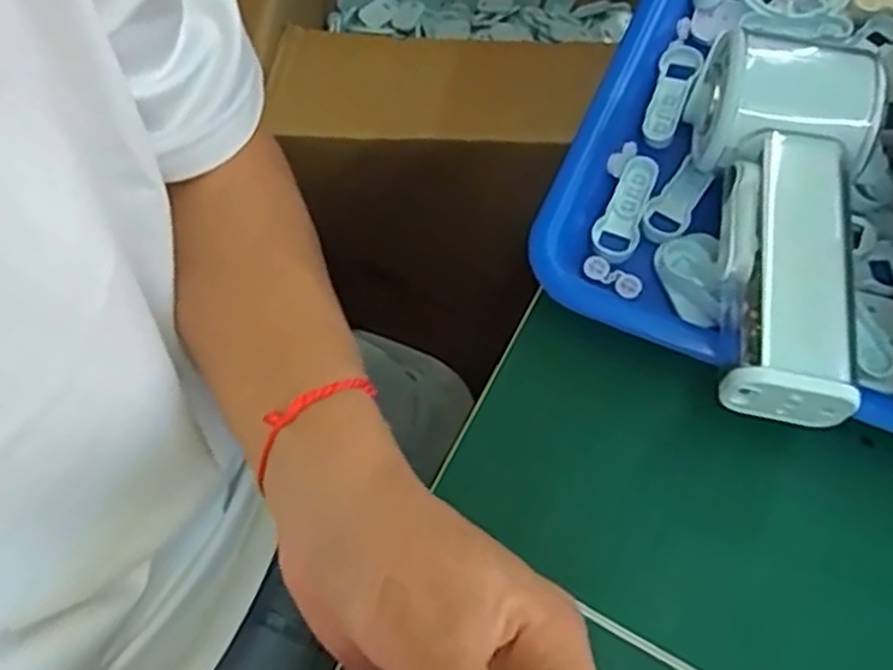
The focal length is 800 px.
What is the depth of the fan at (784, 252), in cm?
29.9
